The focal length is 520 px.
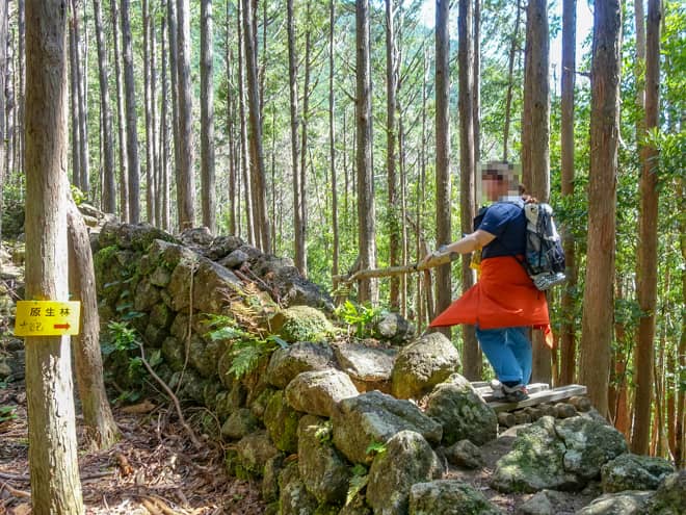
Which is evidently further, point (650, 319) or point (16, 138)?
point (16, 138)

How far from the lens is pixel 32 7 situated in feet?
10.9

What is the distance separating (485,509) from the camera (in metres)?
2.14

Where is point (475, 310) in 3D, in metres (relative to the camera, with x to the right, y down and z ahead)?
(0.95, 0.38, 3.72)

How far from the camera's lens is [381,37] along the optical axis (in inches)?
881

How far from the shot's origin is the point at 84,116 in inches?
698

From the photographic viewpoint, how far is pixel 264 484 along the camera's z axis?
3908mm

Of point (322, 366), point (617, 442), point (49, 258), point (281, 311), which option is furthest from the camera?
point (281, 311)

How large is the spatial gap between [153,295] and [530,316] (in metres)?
4.40

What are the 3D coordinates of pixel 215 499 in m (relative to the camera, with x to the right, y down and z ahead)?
(-0.99, 1.89, 4.05)

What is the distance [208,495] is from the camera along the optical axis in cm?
411

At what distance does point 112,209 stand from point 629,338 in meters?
14.0

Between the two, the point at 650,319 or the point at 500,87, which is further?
the point at 500,87

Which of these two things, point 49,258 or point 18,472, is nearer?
point 49,258

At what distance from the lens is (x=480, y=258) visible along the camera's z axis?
3.89 m

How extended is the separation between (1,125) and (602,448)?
6325 millimetres

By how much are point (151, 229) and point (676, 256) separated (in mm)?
10474

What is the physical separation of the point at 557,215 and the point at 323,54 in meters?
18.6

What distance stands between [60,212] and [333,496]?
8.13 feet

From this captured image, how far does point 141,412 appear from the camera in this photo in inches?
209

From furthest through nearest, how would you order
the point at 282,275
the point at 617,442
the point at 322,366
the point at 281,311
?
the point at 282,275 → the point at 281,311 → the point at 322,366 → the point at 617,442

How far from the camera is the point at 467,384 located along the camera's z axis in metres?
3.43

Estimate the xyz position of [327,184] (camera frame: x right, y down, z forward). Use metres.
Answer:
(-0.93, -4.48, 31.98)
